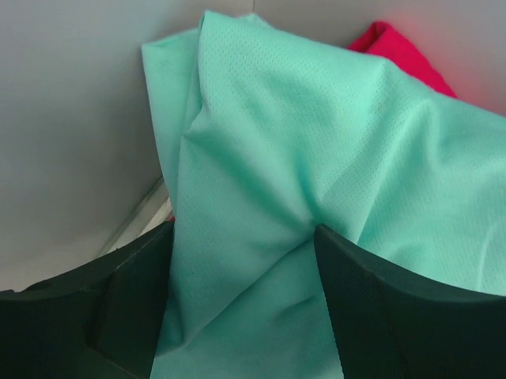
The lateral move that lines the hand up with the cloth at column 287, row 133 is 0.7 inches right.
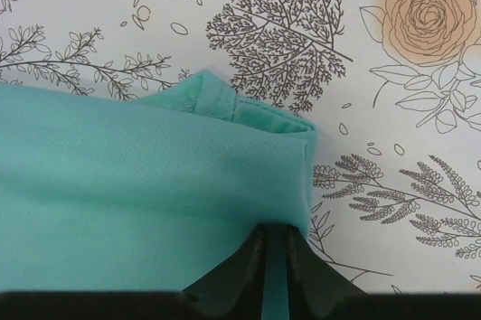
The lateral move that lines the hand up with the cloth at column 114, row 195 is 2.7 inches left.
